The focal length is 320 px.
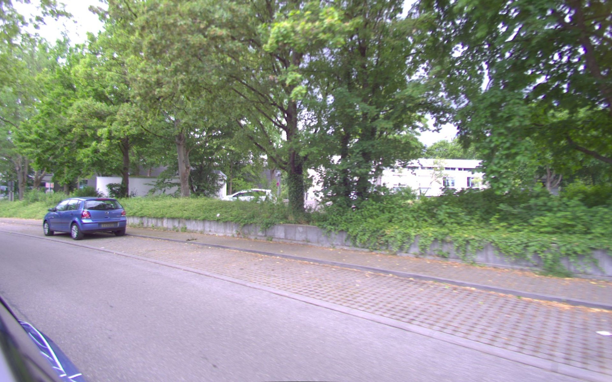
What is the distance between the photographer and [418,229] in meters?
6.95

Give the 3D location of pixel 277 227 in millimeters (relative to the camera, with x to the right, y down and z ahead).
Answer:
(-728, 1088, 9559)

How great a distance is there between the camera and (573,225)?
5.49 metres

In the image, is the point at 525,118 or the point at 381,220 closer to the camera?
the point at 525,118

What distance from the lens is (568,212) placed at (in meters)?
5.84

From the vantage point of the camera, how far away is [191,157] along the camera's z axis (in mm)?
21469

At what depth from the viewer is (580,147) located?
859 centimetres

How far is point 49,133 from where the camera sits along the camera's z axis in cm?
2127

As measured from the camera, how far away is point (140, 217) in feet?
47.5

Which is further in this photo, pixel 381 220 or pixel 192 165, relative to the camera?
pixel 192 165

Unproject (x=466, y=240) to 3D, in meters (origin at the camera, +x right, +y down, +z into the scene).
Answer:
(3.22, 0.95, 6.19)

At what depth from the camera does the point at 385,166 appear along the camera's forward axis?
818cm

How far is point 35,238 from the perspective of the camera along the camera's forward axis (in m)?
12.3

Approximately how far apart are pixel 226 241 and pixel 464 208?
6779mm

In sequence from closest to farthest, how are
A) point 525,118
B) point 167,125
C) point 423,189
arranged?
point 525,118, point 167,125, point 423,189

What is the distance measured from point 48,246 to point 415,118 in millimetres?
12356

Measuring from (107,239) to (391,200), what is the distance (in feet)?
33.2

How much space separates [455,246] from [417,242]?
2.47 feet

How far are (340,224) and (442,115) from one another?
214 inches

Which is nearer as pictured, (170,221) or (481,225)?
(481,225)

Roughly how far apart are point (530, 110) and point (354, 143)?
3942 millimetres

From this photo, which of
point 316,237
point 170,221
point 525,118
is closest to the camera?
point 525,118

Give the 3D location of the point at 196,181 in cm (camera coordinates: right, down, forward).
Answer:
(-744, -58, 2267)
